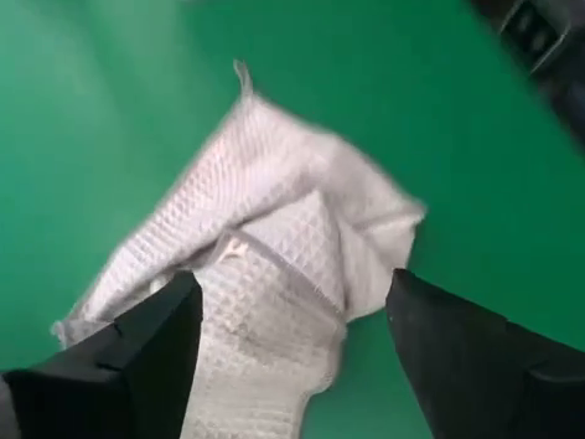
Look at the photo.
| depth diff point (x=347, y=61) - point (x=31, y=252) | 5.0 cm |
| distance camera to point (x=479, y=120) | 32.1 cm |
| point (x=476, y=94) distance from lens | 32.8 cm |
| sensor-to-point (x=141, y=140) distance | 32.1 cm |
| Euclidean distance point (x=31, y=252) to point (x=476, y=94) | 36.8 cm |
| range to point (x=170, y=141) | 32.0 cm |
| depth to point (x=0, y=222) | 30.0 cm |
